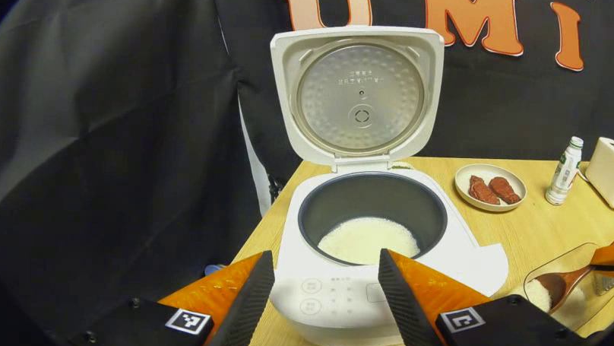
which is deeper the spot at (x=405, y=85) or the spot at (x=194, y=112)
The spot at (x=194, y=112)
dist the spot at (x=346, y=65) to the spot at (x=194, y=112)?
63.6 cm
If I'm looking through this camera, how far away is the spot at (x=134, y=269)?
53.1 cm
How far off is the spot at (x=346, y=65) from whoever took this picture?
30.2 cm
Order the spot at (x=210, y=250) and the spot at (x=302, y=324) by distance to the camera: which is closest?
The spot at (x=302, y=324)
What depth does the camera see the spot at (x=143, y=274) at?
56.0 cm
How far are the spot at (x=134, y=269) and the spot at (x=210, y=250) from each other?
39.9 cm
